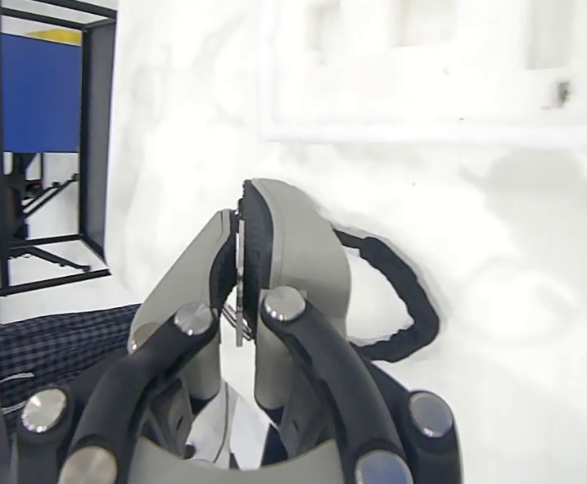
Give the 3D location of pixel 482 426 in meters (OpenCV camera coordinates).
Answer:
(0.153, 0.151, 0.341)

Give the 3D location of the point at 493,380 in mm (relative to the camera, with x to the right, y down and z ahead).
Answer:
(157, 110, 330)

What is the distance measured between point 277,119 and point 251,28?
0.137m

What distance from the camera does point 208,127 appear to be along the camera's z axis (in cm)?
52.2

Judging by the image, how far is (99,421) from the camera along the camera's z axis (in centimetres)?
6.2

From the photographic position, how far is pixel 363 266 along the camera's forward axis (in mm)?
392

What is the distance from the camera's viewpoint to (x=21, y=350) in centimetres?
79.8

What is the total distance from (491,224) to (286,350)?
27.7 centimetres

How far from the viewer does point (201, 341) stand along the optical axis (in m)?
0.079

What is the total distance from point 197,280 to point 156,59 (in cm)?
59.7

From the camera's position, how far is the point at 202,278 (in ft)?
0.327

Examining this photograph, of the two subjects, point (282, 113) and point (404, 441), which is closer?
point (404, 441)

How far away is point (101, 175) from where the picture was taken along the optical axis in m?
1.188

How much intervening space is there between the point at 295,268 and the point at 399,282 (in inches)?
10.23

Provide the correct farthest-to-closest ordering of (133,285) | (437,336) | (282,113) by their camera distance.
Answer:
1. (133,285)
2. (282,113)
3. (437,336)

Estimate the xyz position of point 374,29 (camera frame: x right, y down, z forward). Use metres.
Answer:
(0.065, -0.172, 0.311)

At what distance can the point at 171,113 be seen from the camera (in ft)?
1.898

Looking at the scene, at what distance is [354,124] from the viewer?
1.099 ft

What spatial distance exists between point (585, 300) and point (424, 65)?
199 mm

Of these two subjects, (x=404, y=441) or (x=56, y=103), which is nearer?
(x=404, y=441)

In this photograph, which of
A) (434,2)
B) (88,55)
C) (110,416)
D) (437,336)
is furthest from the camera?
(88,55)

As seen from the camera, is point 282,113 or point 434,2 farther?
point 282,113

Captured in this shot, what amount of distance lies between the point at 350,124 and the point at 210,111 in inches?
9.93
